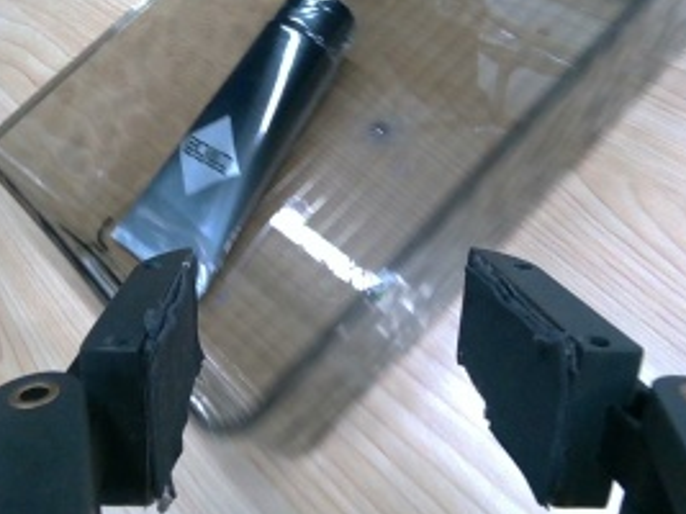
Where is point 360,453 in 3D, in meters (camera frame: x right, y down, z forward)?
(0.006, 0.072, 0.205)

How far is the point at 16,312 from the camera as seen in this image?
0.843 ft

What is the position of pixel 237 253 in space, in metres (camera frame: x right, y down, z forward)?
(-0.047, -0.002, 0.247)

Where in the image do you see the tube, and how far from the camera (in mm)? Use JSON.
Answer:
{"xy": [237, 150], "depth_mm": 239}

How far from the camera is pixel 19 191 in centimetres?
21.1

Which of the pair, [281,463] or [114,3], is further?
[114,3]

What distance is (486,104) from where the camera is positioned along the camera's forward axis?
0.256m

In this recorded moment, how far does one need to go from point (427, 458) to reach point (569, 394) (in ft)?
0.452

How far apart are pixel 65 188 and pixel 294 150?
0.127 meters

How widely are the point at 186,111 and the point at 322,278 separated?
125 mm

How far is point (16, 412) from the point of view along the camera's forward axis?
5.9 cm

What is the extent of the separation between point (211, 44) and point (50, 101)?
0.116m

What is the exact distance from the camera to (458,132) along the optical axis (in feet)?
0.828

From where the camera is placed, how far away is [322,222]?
0.246 meters

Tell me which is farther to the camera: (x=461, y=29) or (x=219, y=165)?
(x=461, y=29)

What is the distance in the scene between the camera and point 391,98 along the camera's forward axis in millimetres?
266

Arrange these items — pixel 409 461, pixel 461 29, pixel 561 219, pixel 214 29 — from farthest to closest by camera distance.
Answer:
pixel 214 29, pixel 461 29, pixel 561 219, pixel 409 461

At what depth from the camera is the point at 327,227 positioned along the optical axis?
24.5 centimetres
